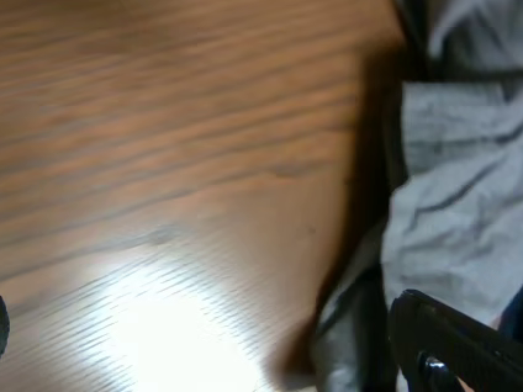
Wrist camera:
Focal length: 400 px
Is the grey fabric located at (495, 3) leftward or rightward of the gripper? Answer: right
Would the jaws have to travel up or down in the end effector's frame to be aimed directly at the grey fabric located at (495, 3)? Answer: up
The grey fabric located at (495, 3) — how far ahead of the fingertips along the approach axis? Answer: 177 mm
